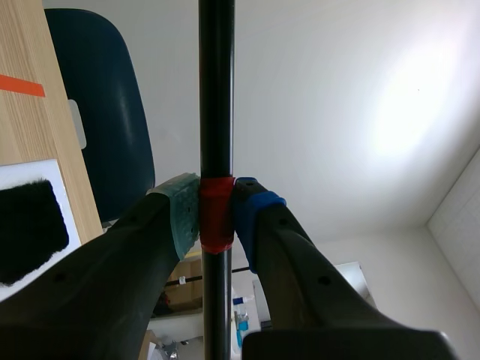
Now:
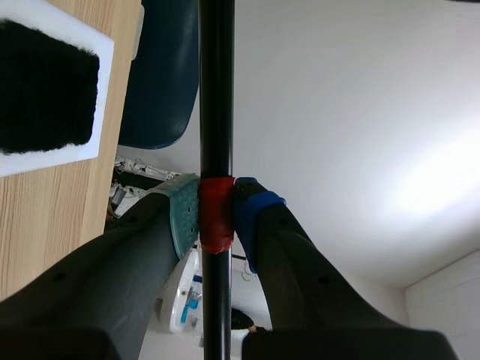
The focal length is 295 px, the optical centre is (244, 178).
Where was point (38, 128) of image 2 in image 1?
[25, 255]
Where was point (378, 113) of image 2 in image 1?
[322, 85]
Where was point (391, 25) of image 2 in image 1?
[295, 10]
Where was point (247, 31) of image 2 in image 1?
[176, 68]
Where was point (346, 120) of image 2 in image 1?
[298, 103]
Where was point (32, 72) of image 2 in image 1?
[4, 221]
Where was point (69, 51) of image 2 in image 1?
[24, 190]
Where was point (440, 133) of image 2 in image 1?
[384, 78]
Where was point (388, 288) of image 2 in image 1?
[411, 230]
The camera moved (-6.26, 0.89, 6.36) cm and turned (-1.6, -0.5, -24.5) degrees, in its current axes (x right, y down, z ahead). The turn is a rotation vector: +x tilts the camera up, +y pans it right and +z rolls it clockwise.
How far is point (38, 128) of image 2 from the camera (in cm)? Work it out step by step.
Same point in image 1: (25, 255)
Lens distortion: small
Without the rotation = (25, 255) rotated by (1.6, 0.5, 24.5) degrees = (19, 150)
Shift in y = 150 − 128 = 22 px
Pixels from centre = 150 − 178 = -28 px
Depth = (focal length × move down − pixels from centre × move ahead) ÷ shift = (295 × 0.89 − (-28) × 6.36) ÷ 22 = (262.55 − (-178.08)) ÷ 22 = 440.63 ÷ 22 = 20.0 cm
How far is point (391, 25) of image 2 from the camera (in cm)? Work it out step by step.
Same point in image 1: (295, 10)
Lens distortion: small
Without the rotation = (295, 10) rotated by (1.6, 0.5, 24.5) degrees = (366, 36)
Shift in x = 366 − 391 = -25 px
Pixels from centre = 366 − 244 = 122 px
Depth = (focal length × move right − pixels from centre × move ahead) ÷ shift = (295 × (-6.26) − 122 × 6.36) ÷ (-25) = (-1846.7 − 775.92) ÷ (-25) = -2622.62 ÷ (-25) = 104.9 cm
